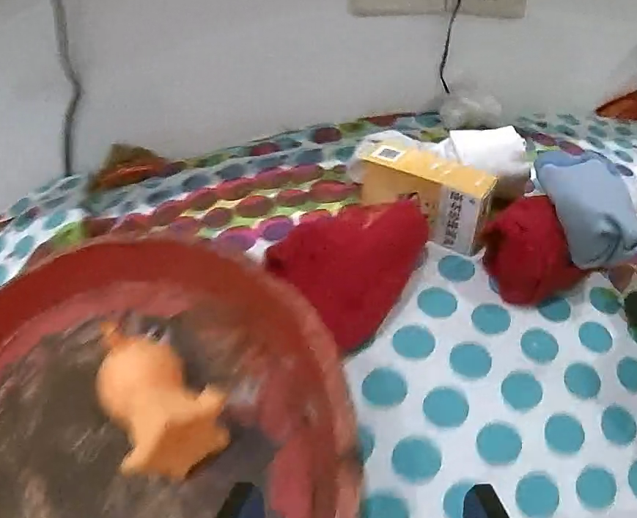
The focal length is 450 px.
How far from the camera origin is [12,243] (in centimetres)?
33.3

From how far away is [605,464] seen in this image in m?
0.178

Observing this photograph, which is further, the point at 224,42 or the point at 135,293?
the point at 224,42

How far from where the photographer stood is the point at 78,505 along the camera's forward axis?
0.191 m

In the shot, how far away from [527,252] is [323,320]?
0.121 metres

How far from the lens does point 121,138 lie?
402 mm

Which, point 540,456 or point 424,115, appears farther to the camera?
point 424,115

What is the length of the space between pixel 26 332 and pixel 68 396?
0.085m

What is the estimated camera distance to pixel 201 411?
183 mm

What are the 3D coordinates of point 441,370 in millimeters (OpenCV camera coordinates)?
(66, 59, 230)

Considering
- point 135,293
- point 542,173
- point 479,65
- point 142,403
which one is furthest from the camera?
point 479,65

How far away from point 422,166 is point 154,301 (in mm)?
197

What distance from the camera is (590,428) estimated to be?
0.635 ft

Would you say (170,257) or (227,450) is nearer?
(227,450)

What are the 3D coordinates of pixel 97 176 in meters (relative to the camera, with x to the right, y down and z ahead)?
(-0.214, -0.091, 0.402)

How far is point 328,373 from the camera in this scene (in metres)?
0.193

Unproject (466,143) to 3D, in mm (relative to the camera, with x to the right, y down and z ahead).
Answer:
(103, -87, 306)

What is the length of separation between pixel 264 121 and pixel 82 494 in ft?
1.155

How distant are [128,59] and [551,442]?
1.411 ft

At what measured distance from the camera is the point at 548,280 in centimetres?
24.2

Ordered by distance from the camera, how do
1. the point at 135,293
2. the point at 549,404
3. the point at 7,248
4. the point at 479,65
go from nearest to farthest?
the point at 549,404 < the point at 135,293 < the point at 7,248 < the point at 479,65

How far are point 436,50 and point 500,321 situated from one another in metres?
0.288

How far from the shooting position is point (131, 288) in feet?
0.987
